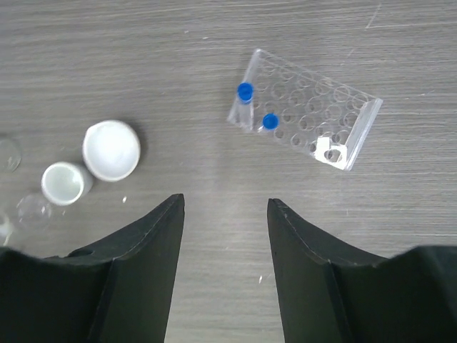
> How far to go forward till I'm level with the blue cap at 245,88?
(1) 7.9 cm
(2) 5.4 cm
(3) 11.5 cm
(3) 11.5 cm
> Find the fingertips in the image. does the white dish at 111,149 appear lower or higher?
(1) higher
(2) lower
(1) higher
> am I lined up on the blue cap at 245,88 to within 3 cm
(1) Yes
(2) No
(1) Yes
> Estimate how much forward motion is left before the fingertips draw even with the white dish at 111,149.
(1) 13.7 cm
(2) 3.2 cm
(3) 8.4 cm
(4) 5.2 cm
(1) 13.7 cm
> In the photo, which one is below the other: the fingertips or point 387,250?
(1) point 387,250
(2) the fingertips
(1) point 387,250
